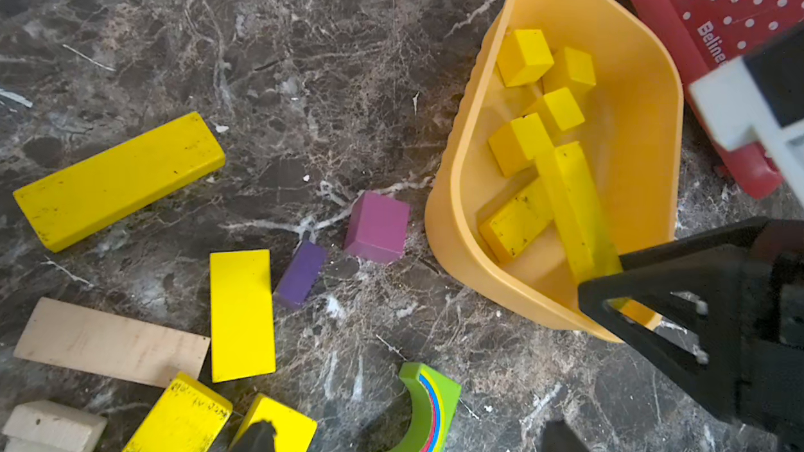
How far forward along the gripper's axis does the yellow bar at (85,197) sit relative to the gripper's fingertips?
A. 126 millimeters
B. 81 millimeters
A.

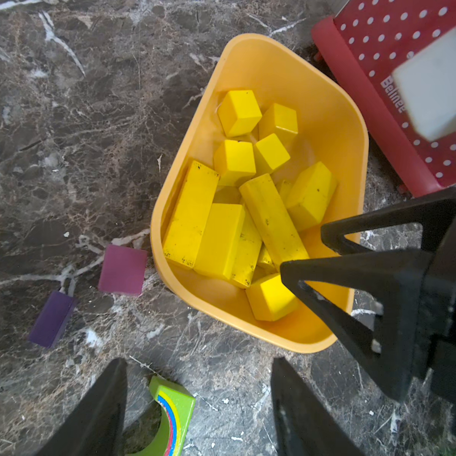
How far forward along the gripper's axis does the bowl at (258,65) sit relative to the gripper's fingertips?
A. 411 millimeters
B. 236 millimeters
B.

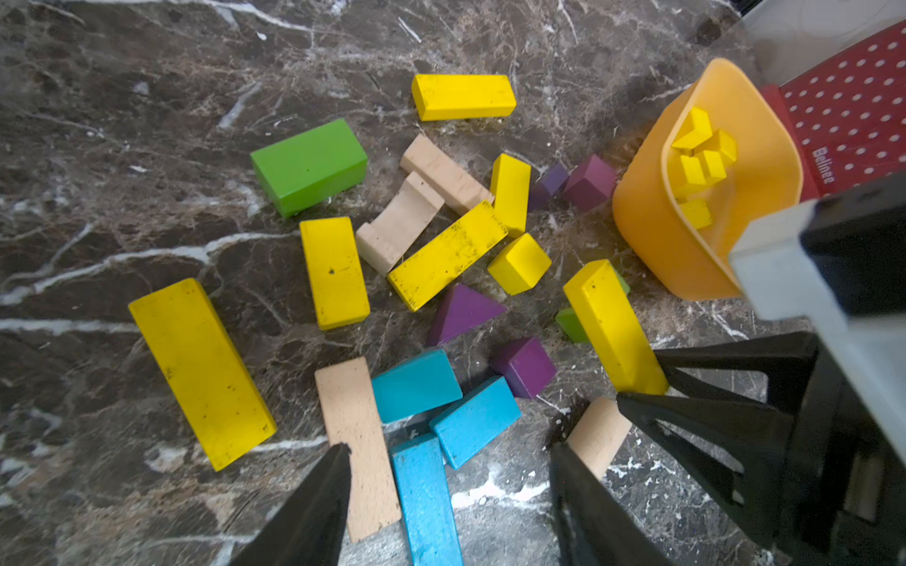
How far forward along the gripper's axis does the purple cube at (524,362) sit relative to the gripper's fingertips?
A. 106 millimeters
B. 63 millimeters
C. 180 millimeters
A.

